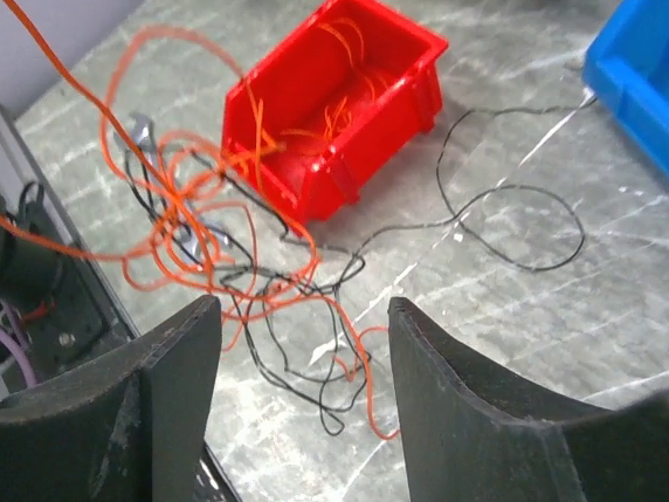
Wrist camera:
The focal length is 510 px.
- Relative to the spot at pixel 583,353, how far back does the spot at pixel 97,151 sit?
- Approximately 215 millimeters
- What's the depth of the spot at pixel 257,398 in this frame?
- Approximately 399 millimeters
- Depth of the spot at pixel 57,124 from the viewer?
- Approximately 597 millimeters
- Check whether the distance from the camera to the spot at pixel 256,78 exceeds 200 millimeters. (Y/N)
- Y
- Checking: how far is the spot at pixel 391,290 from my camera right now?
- Approximately 399 millimeters
